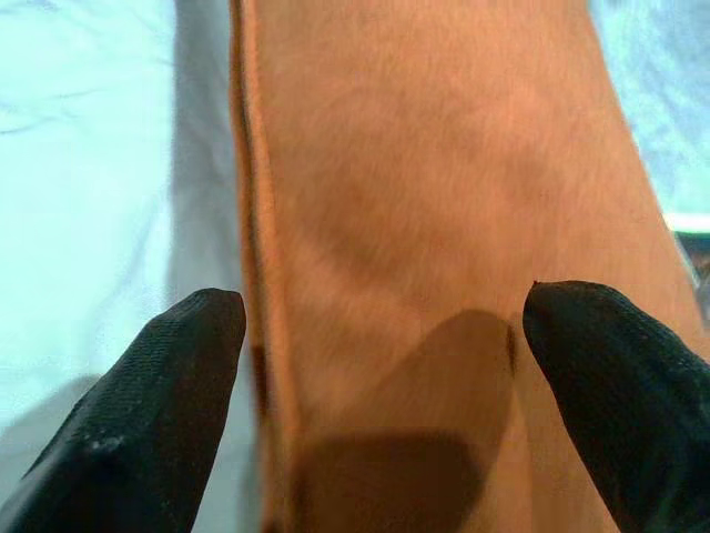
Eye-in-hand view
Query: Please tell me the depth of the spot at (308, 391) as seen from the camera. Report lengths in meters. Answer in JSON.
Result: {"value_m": 0.105}
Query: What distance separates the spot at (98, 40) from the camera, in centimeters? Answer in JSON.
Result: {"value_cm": 18.1}
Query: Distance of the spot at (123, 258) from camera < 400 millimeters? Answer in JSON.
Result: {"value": true}
